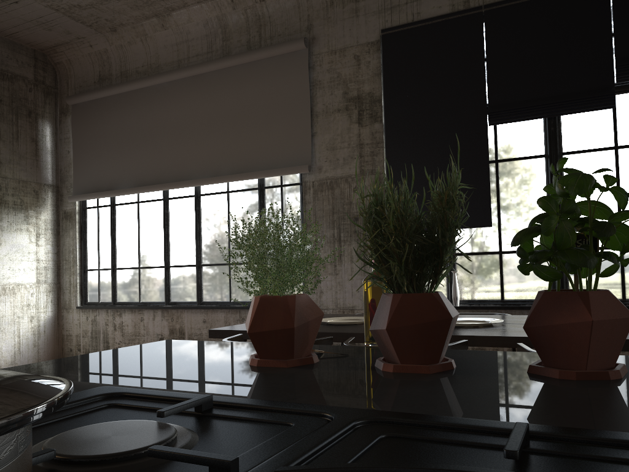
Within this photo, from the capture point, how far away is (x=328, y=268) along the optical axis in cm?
698

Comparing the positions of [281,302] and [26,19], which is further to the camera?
[26,19]

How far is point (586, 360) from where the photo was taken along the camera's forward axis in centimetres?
73

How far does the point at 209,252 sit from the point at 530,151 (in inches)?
178

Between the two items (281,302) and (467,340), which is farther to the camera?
(467,340)

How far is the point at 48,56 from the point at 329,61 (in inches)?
205

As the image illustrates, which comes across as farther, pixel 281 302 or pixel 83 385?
pixel 281 302

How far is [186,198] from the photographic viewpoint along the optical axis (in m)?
8.17

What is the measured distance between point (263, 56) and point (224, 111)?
3.13 ft

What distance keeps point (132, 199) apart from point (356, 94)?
13.2 ft

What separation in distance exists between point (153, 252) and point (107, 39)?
344cm

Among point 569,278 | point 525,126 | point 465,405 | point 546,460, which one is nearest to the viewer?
point 546,460

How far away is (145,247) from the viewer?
8515mm

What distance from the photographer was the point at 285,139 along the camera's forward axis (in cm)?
727

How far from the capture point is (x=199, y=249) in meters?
8.03

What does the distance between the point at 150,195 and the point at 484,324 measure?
19.9 feet

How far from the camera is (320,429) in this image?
0.50 metres

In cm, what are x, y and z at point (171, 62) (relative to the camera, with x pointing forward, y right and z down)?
(823, -216, -288)

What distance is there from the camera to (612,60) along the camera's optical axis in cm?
560

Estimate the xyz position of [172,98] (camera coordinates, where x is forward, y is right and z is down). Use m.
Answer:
(8.13, -2.12, -2.31)

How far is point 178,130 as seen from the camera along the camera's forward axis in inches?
319

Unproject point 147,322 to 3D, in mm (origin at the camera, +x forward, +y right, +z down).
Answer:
(8332, -2562, 1061)

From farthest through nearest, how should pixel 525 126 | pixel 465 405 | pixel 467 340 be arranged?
pixel 525 126, pixel 467 340, pixel 465 405
